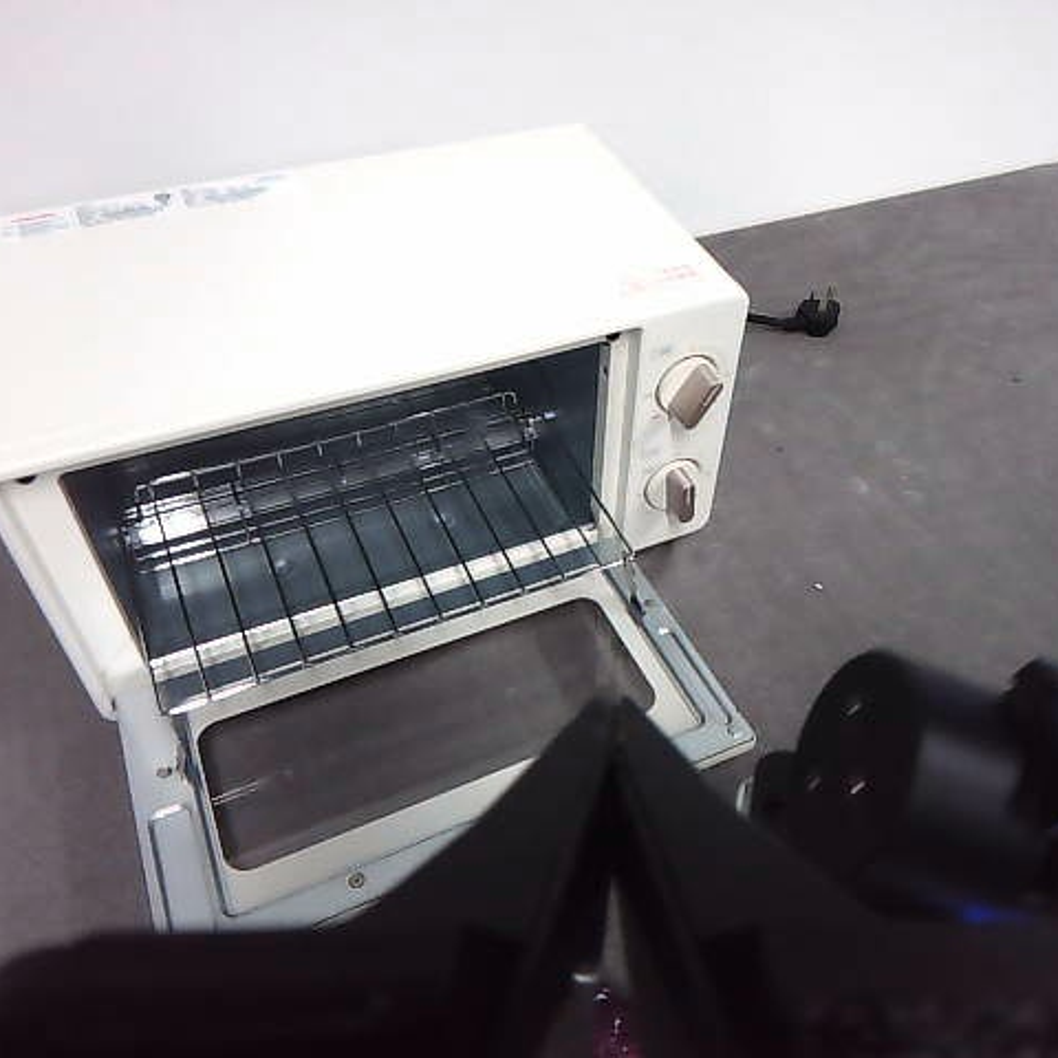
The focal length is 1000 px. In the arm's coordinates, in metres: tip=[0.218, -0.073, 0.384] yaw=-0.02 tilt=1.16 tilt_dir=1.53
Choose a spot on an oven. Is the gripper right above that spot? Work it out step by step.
Oven: at (327, 263)
Going straight down, the gripper lands: below the image
Gap right in the image ≈ -0.137 m
Gap up in the image ≈ 0.396 m
Image right, in the arm's axes = (cos(yaw), sin(yaw)) = (cos(-0.02), sin(-0.02)) = (1.000, -0.020)
Image up, in the arm's axes = (-sin(yaw), cos(yaw)) = (0.020, 1.000)
Move = gap right * image right + gap up * image up = -0.137 * (1.000, -0.020) + 0.396 * (0.020, 1.000) = (-0.129, 0.399) m
Goal = tip + move = (0.218, -0.073) + (-0.129, 0.399) = (0.089, 0.326) m
Length of the move = sqrt((-0.129)^2 + 0.399^2) = 0.419 m
Lined up (within 0.02 m)? 0.419 >= 0.02, so no
